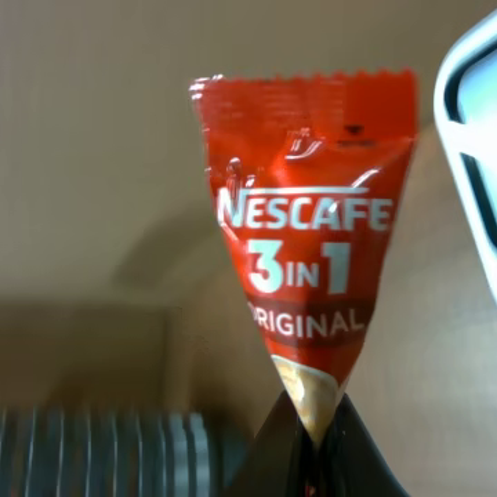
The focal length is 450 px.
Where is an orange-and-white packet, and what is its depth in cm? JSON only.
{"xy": [309, 137], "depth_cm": 7.3}
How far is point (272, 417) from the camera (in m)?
0.08
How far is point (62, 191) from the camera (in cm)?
36.7
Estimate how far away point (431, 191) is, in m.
0.30
